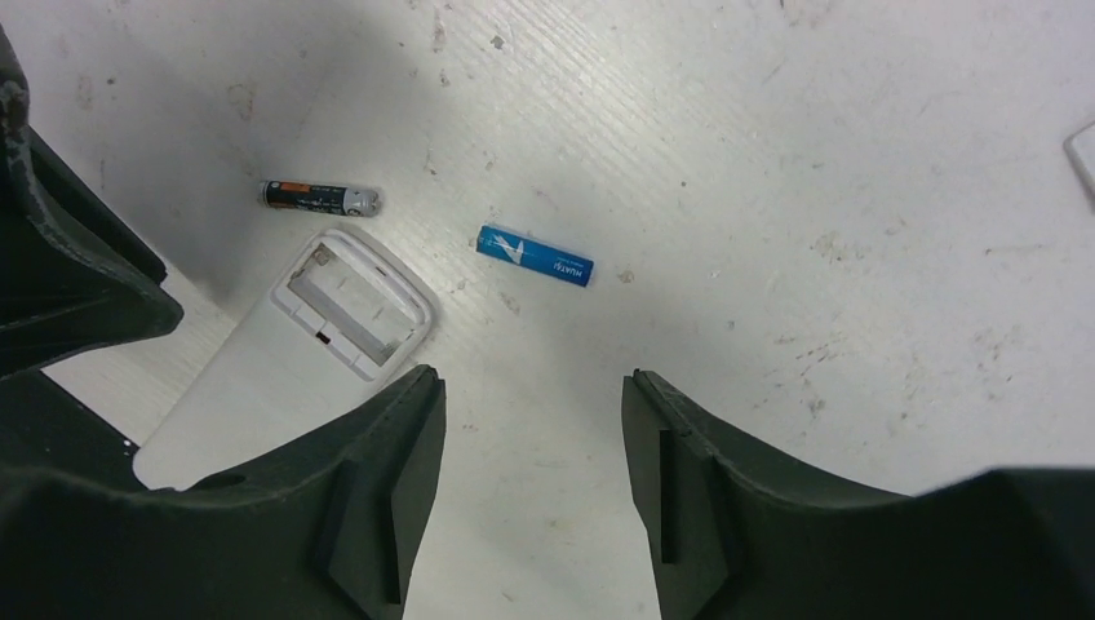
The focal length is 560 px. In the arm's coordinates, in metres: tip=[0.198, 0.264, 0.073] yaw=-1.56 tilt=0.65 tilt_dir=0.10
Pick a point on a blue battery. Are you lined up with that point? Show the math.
Blue battery: at (535, 256)
Where the gripper would land if lowered straight down: (545, 317)
Offset right in the image ≈ -0.004 m
Offset up in the image ≈ 0.024 m
Image right, in the arm's axes = (cos(yaw), sin(yaw)) = (cos(-1.56), sin(-1.56)) = (0.011, -1.000)
Image up, in the arm's axes = (-sin(yaw), cos(yaw)) = (1.000, 0.011)
Move = offset right × image right + offset up × image up = -0.004 × (0.011, -1.000) + 0.024 × (1.000, 0.011) = (0.024, 0.004) m
New position = tip + move = (0.198, 0.264) + (0.024, 0.004) = (0.222, 0.268) m
Length of the move = √(0.024² + 0.004²) = 0.024 m
Lined up (within 0.02 m)? 0.024 ≥ 0.02, so no
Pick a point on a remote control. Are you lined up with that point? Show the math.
Remote control: at (310, 349)
Where the gripper would land if lowered straight down: (545, 317)
Offset right in the image ≈ -0.085 m
Offset up in the image ≈ -0.010 m
Image right, in the arm's axes = (cos(yaw), sin(yaw)) = (cos(-1.56), sin(-1.56)) = (0.011, -1.000)
Image up, in the arm's axes = (-sin(yaw), cos(yaw)) = (1.000, 0.011)
Move = offset right × image right + offset up × image up = -0.085 × (0.011, -1.000) + (-0.010) × (1.000, 0.011) = (-0.011, 0.085) m
New position = tip + move = (0.198, 0.264) + (-0.011, 0.085) = (0.187, 0.349) m
Length of the move = √((-0.011)² + 0.085²) = 0.086 m
Lined up (within 0.02 m)? 0.086 ≥ 0.02, so no
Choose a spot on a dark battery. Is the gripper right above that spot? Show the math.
Dark battery: at (318, 196)
Where the gripper would land if lowered straight down: (545, 317)
Offset right in the image ≈ -0.082 m
Offset up in the image ≈ 0.045 m
Image right, in the arm's axes = (cos(yaw), sin(yaw)) = (cos(-1.56), sin(-1.56)) = (0.011, -1.000)
Image up, in the arm's axes = (-sin(yaw), cos(yaw)) = (1.000, 0.011)
Move = offset right × image right + offset up × image up = -0.082 × (0.011, -1.000) + 0.045 × (1.000, 0.011) = (0.044, 0.082) m
New position = tip + move = (0.198, 0.264) + (0.044, 0.082) = (0.242, 0.346) m
Length of the move = √(0.044² + 0.082²) = 0.093 m
Lined up (within 0.02 m)? 0.093 ≥ 0.02, so no
